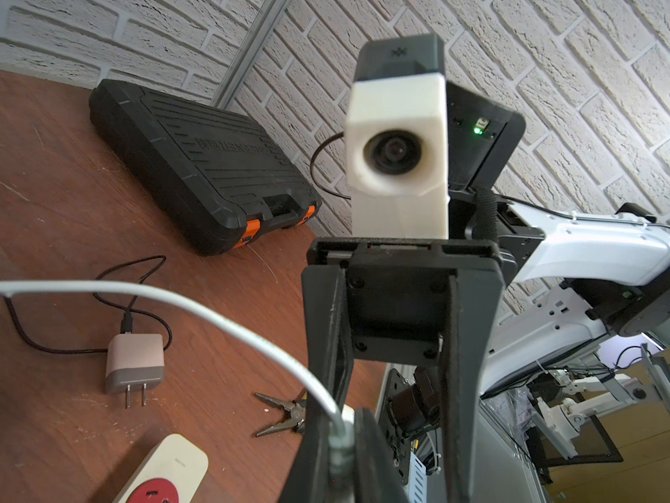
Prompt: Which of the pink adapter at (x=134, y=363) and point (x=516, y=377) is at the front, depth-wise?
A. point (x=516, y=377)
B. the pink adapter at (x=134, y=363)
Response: B

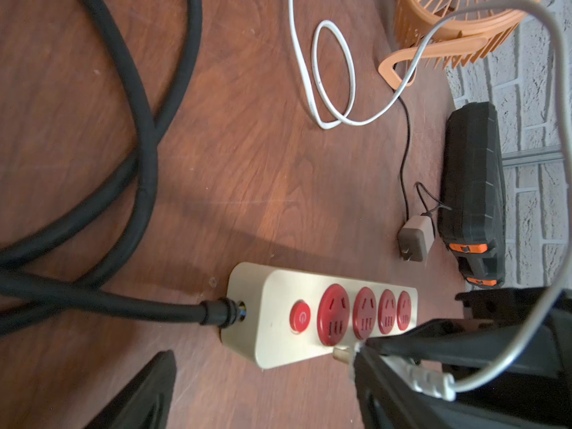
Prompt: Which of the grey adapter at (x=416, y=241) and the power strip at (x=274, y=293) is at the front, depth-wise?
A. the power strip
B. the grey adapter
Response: A

